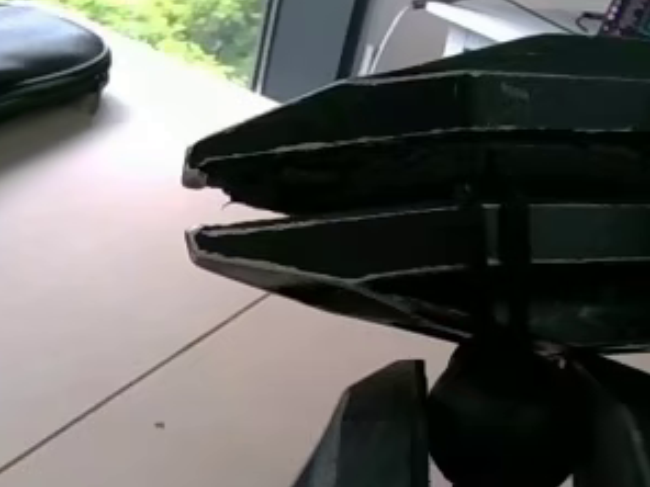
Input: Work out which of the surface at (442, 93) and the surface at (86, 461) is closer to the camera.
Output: the surface at (442, 93)
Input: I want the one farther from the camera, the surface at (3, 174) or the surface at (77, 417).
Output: The more distant is the surface at (3, 174).
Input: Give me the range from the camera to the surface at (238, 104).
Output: Depth: 64.5 cm.
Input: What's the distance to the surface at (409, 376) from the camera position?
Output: 9.0 cm or so.
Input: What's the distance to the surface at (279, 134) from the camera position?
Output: 9.5 cm.
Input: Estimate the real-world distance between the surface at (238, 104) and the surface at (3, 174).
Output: My estimate is 21.2 cm.
